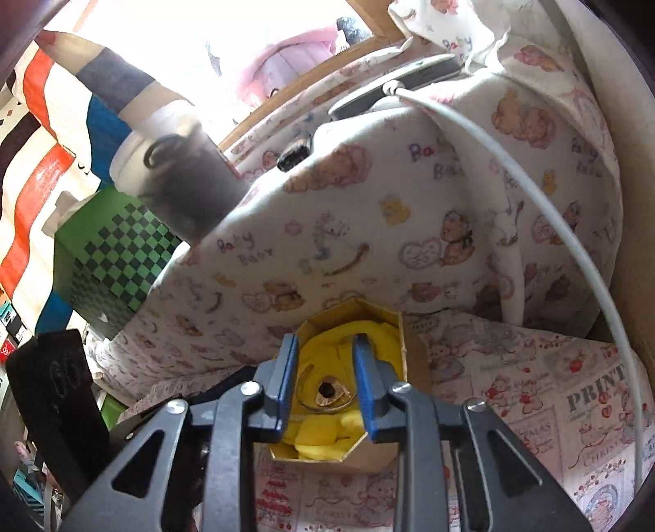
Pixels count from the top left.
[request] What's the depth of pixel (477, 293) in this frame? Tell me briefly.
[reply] Roughly 170mm from the viewpoint.
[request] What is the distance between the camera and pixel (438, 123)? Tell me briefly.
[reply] About 92mm from the camera.
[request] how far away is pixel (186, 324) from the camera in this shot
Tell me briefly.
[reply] Maybe 241mm.
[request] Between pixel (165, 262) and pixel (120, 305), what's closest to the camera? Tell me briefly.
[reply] Pixel (120, 305) is closer.
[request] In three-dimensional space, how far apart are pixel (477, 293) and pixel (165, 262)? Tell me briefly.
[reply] Close to 328mm.
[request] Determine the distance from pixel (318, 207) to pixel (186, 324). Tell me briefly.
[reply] I'd say 205mm.
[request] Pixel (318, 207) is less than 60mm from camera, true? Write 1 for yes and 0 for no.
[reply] 0
